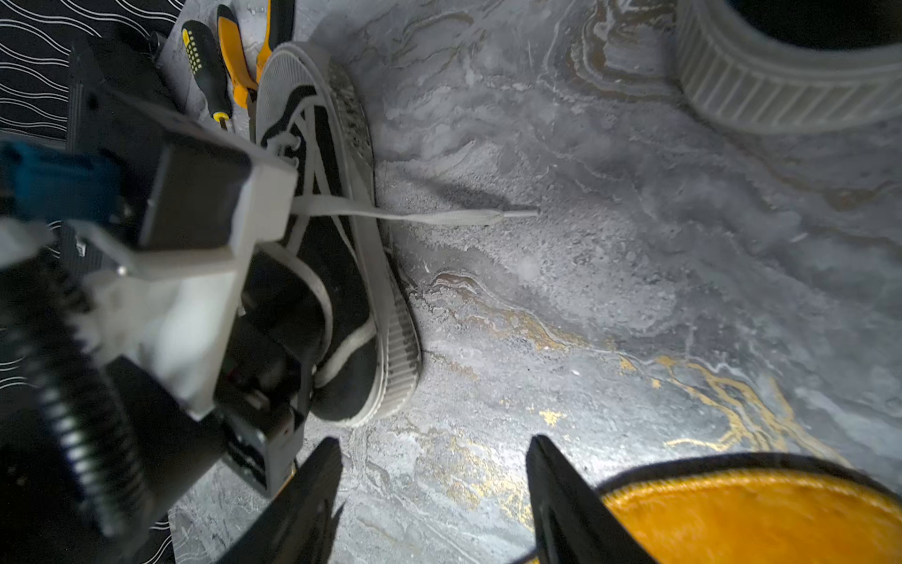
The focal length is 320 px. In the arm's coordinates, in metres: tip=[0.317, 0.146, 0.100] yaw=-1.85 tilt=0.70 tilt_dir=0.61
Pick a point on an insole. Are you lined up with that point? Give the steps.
Insole: pixel (757, 517)
Where the gripper would land, going straight down: (531, 370)
Error right in the image ≈ 0.088 m
Error up in the image ≈ -0.036 m
Image right, in the arm's axes = (cos(yaw), sin(yaw)) = (cos(-1.85), sin(-1.85)) = (-0.276, -0.961)
Image up, in the arm's axes = (-sin(yaw), cos(yaw)) = (0.961, -0.276)
Move = error right × image right + error up × image up = 0.088 × (-0.276, -0.961) + (-0.036) × (0.961, -0.276) = (-0.059, -0.075) m
Goal = tip + move = (0.317, 0.146) + (-0.059, -0.075) = (0.258, 0.071) m
Length of the move = √((-0.059)² + (-0.075)²) = 0.095 m
Lined up (within 0.02 m)? 0.095 ≥ 0.02, so no
